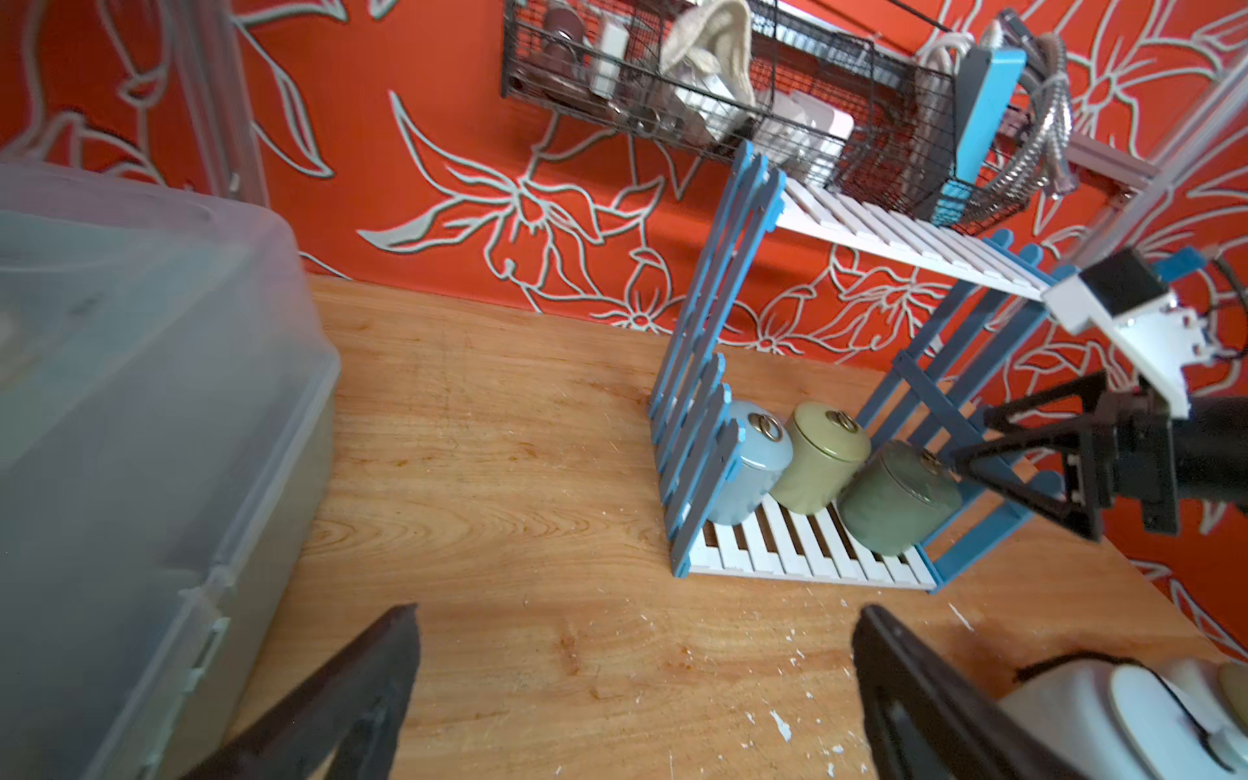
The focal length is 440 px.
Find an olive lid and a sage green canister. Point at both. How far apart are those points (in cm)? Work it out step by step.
Olive lid: at (829, 429), depth ≈ 42.2 cm
Sage green canister: at (899, 499), depth ≈ 41.7 cm
Gap across the image ≈ 8.9 cm
Depth gap = 42.2 − 41.7 = 0.5 cm
Straight-line distance = √(gap across the image² + depth gap²) = √(8.9² + 0.5²) = 8.9 cm
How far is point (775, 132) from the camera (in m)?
0.400
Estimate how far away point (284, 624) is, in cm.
28.1
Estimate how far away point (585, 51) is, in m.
0.341
